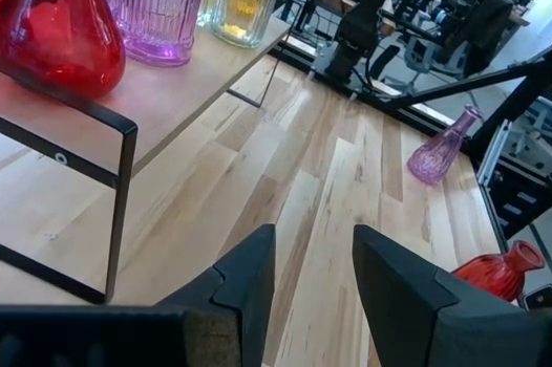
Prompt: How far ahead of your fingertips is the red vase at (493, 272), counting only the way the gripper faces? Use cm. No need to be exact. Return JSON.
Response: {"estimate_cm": 24}

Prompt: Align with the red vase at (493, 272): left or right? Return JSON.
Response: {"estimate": "right"}

